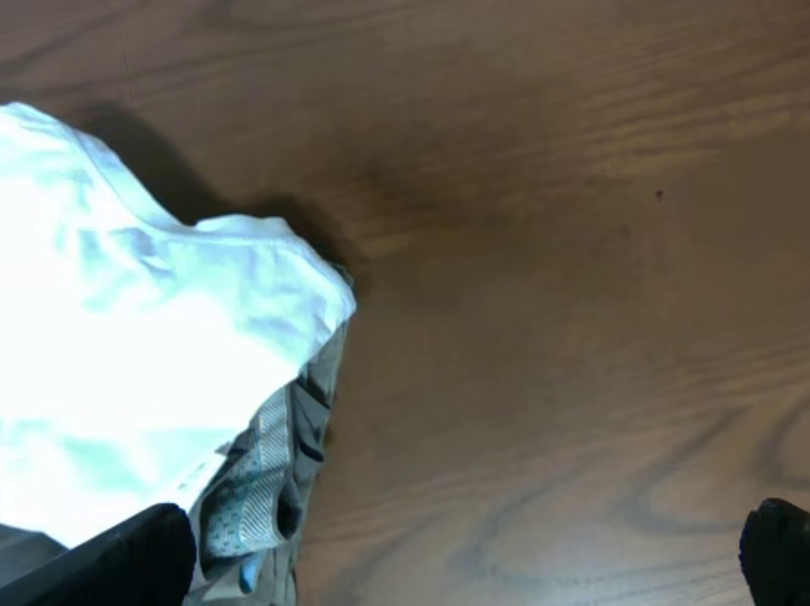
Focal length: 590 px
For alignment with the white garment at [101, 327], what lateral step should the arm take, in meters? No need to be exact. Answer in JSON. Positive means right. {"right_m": -0.20}
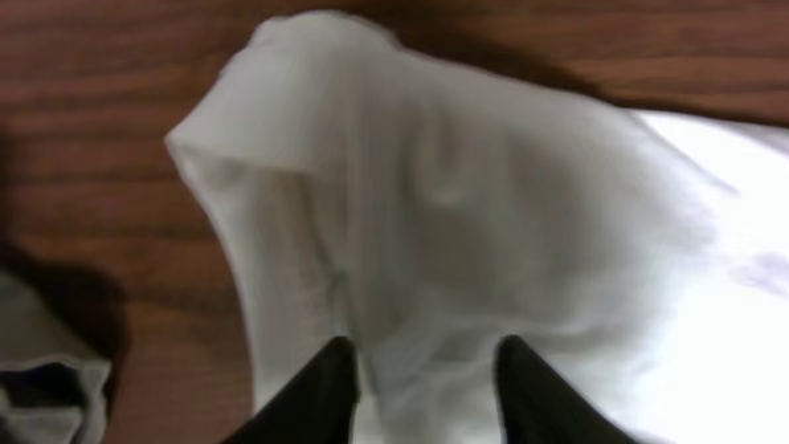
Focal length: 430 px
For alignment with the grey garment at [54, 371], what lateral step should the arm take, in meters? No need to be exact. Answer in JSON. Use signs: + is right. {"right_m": -0.09}
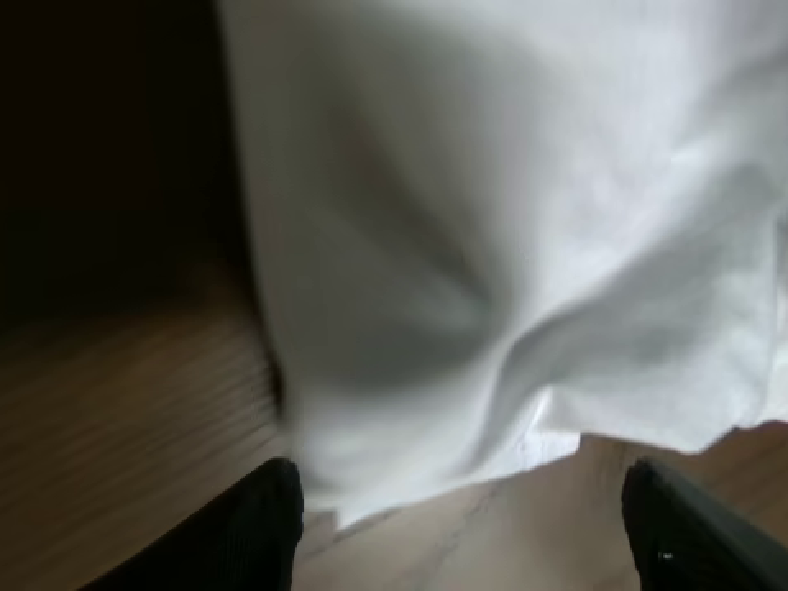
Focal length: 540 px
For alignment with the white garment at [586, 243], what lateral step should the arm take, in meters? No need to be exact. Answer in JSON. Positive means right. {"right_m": 0.03}
